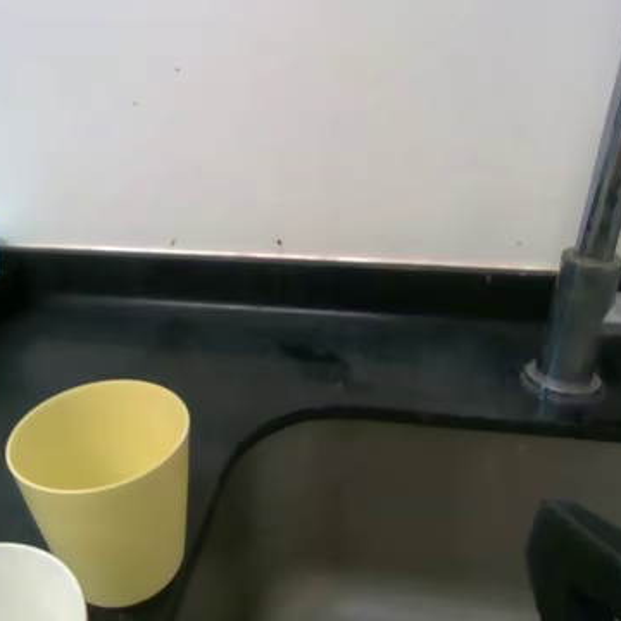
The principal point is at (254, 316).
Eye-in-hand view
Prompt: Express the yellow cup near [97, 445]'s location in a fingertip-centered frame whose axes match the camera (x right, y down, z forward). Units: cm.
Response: (-7.8, 3.0, 18.3)

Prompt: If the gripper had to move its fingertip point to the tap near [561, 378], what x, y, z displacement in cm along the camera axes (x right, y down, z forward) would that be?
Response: (21.5, 0.9, 29.6)

